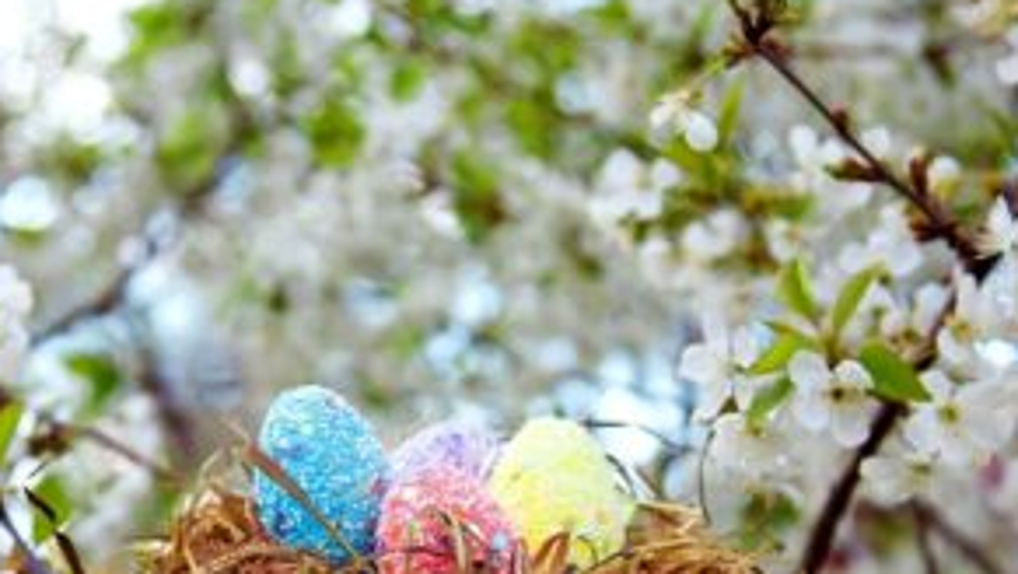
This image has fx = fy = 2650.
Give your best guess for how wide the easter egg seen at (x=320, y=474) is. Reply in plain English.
Probably around 0.034m.
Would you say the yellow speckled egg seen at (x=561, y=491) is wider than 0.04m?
No
